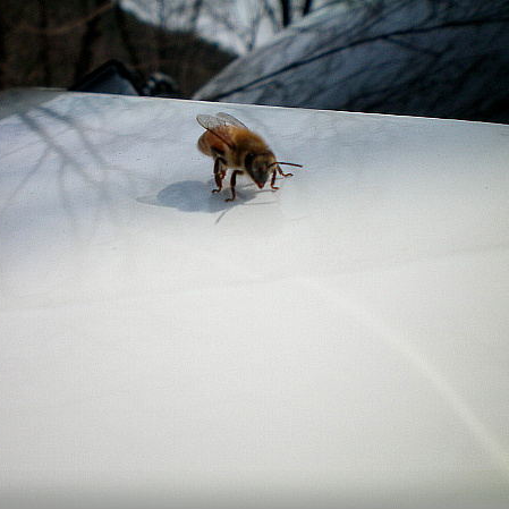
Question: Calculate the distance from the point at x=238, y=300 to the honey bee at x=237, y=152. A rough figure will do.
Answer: 28 mm

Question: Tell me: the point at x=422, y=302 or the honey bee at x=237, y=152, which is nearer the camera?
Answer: The point at x=422, y=302

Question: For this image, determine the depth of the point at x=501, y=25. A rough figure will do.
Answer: 103 mm

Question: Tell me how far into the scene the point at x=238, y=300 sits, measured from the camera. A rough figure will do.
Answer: 46 mm

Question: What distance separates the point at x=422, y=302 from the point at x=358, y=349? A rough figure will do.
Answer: 7 mm

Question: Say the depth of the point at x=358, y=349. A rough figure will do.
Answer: 41 mm

